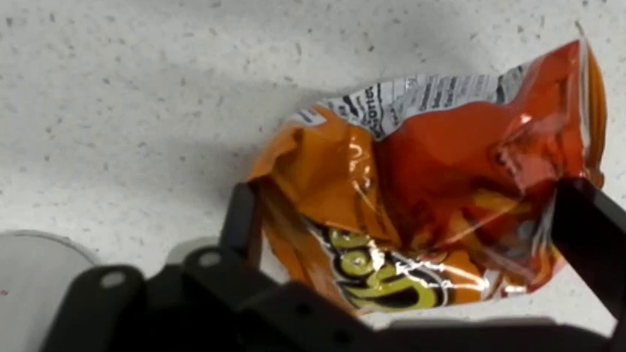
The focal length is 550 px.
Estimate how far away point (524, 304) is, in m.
0.248
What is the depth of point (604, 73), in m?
0.184
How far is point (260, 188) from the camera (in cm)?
15.5
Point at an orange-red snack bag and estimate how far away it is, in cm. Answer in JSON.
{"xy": [405, 175], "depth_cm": 15.4}
